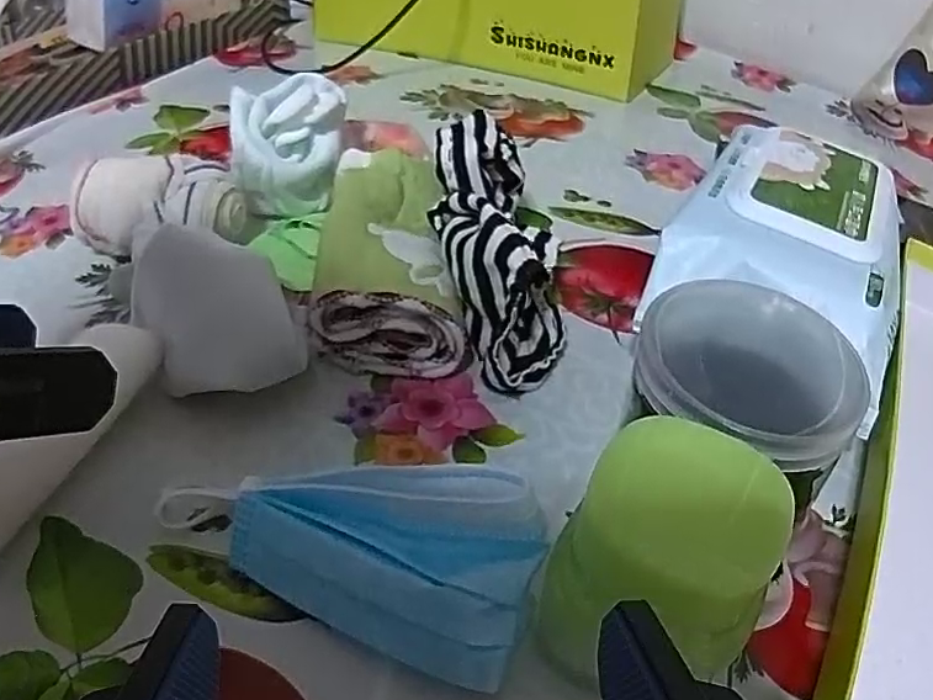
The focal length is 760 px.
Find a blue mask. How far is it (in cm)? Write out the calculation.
Position in the image: (422, 563)
Opposite edges: (354, 640), (408, 467)
Size in pixels = √((408 − 354)² + (640 − 467)²) = 181 px
Real size ≈ 4.7 cm
Distance = focal length × real size / size in pixels = 760 × 4.7 / 181 = 19.7 cm
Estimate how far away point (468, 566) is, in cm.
17.9
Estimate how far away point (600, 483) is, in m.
0.16
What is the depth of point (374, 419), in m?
0.26
